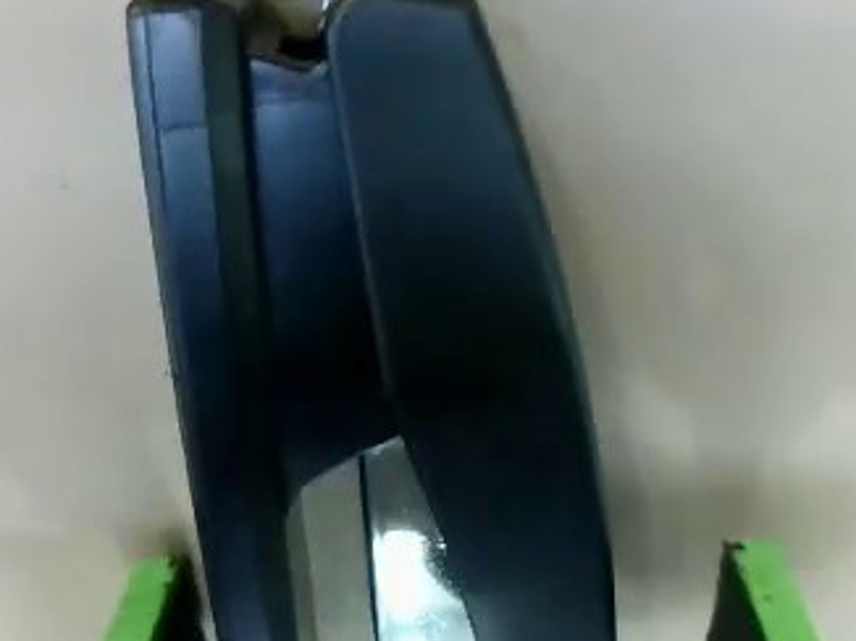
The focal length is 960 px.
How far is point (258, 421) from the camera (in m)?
0.099
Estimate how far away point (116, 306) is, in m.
0.124
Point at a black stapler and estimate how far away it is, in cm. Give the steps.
Location: (366, 298)
Endpoints: (179, 416), (578, 352)
Span in the image = √((578 - 179)² + (416 - 352)²) = 404 px
True span ≈ 4.2 cm
Distance from the camera = focal length × true span / span in the image = 960 × 4.2 / 404 = 10.0 cm
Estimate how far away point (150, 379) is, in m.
0.129
